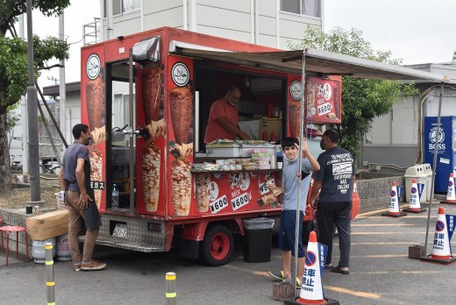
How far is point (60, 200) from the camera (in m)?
8.734
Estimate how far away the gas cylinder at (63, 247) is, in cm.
772.7
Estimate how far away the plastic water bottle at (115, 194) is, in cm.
748.0
